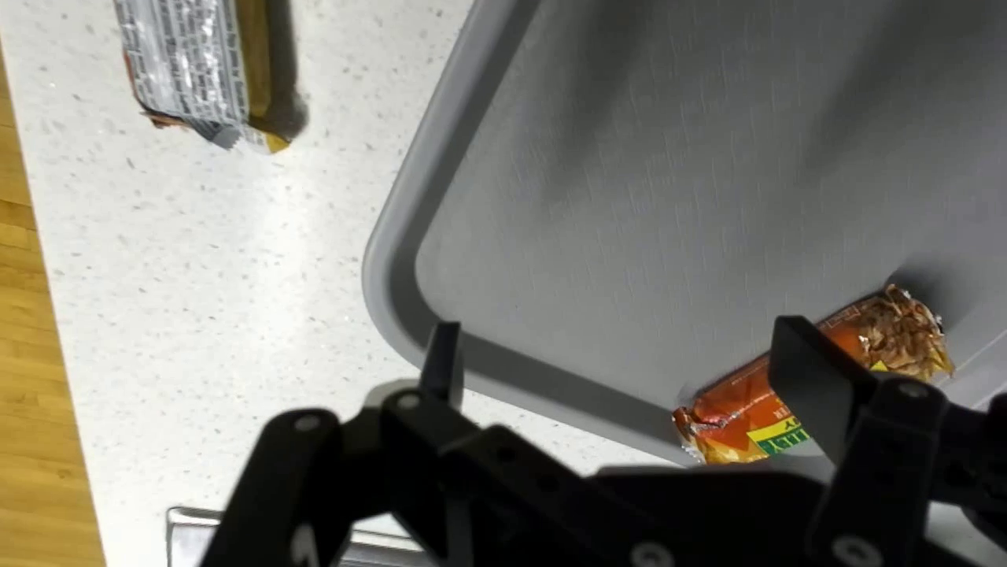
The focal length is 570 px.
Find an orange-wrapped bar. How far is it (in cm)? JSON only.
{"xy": [739, 418], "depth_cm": 27.2}
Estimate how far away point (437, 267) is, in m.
0.25
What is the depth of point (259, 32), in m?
0.19
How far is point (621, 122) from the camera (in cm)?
21.5
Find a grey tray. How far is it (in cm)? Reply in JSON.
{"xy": [645, 205], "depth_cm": 23.5}
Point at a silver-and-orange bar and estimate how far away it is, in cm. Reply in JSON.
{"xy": [188, 59], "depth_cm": 17.8}
